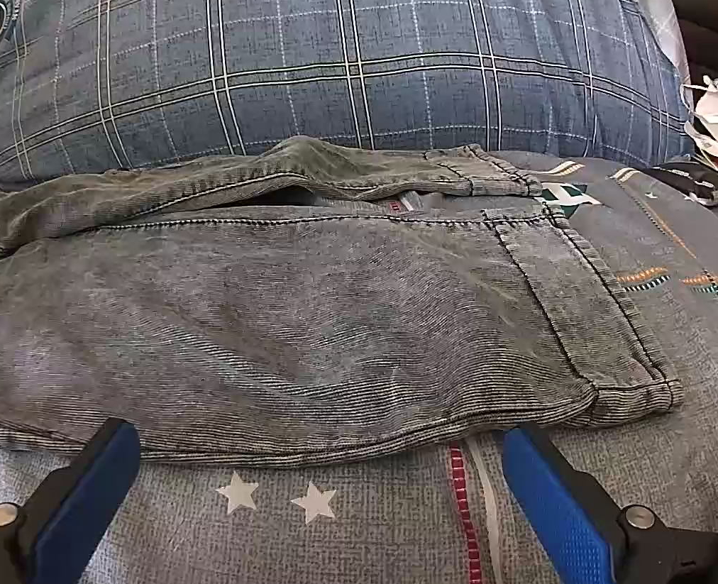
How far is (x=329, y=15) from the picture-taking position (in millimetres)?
406

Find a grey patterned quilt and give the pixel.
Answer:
[345,560]

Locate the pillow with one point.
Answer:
[274,18]

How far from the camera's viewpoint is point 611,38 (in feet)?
1.318

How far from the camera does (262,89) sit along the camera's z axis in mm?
438

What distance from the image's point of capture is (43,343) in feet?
0.749

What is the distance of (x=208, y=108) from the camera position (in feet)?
1.467

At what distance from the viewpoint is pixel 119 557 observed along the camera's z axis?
150 mm

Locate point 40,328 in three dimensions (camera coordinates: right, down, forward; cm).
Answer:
(-21.0, 2.6, 23.7)

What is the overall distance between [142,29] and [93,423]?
0.450m

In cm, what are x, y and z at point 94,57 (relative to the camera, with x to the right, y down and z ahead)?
(-31.8, -29.1, 41.2)

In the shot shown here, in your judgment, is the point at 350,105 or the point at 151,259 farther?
the point at 350,105

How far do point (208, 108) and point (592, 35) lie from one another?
463 mm

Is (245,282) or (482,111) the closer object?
(245,282)

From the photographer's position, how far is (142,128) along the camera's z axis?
454mm

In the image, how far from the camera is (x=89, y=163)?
0.471 metres

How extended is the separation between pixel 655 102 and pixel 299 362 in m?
0.539

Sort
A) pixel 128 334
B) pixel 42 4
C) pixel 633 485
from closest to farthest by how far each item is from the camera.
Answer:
pixel 633 485
pixel 128 334
pixel 42 4

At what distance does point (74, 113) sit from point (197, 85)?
176mm
